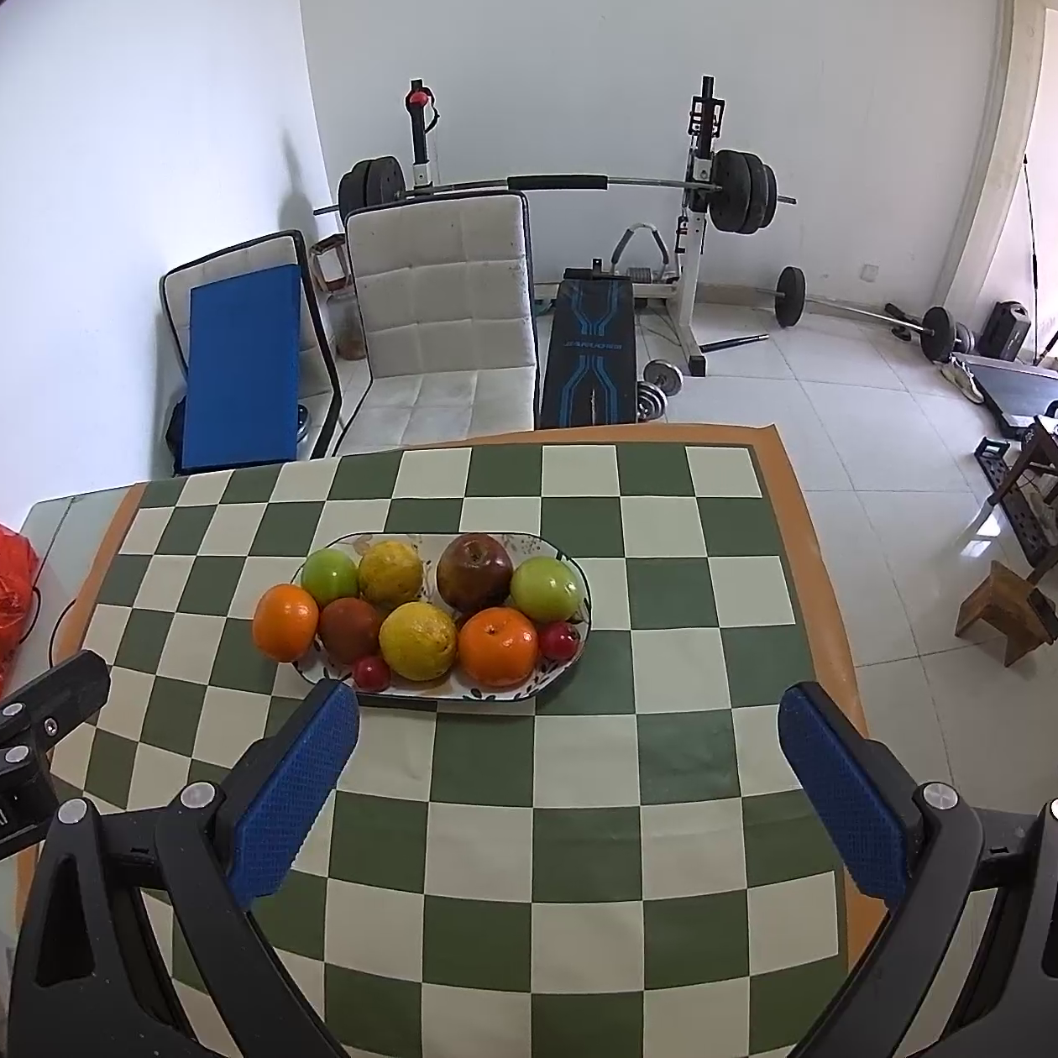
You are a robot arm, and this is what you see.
camera-to-red apple at pixel (558,639) distance:
381mm
the large orange at pixel (497,642)_width:
59mm
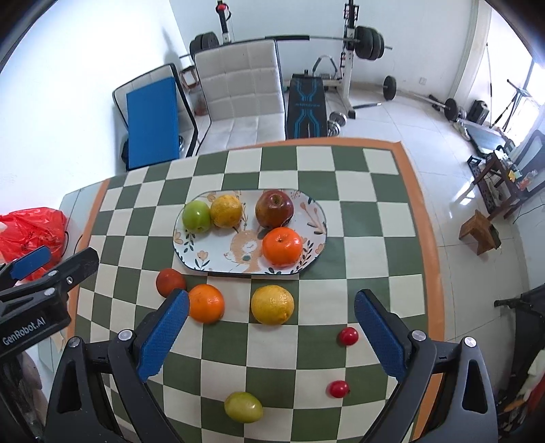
camera-to-plate at pixel (226,251) distance:
358mm
the large yellow citrus at pixel (271,302)_width:
60mm
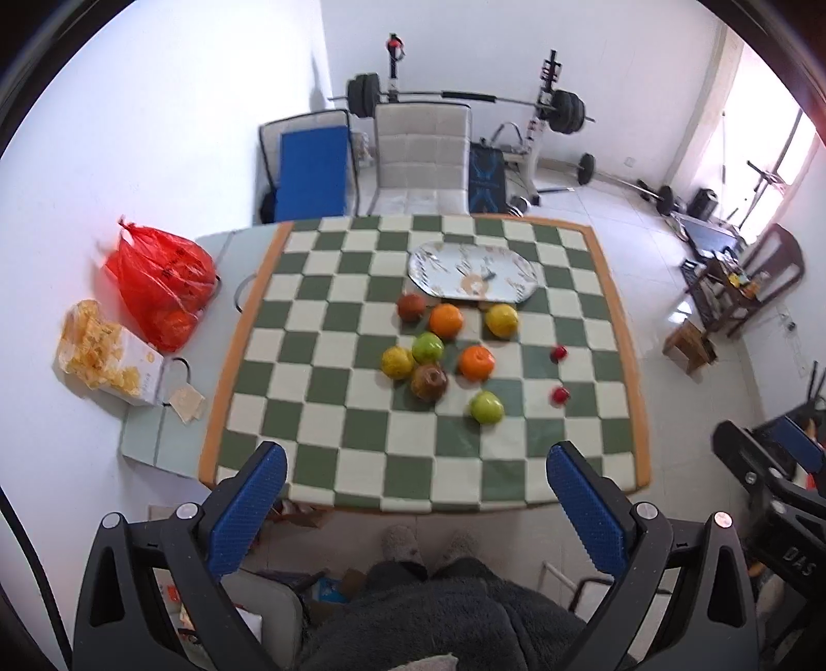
camera-to-yellow fruit at pixel (503,320) distance:
568mm
the yellow fruit at pixel (503,320)_width:
63mm
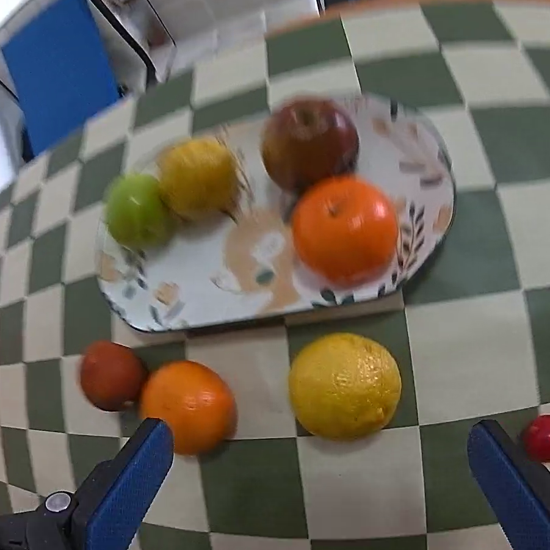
camera-to-large yellow citrus at pixel (343,379) distance:
182mm
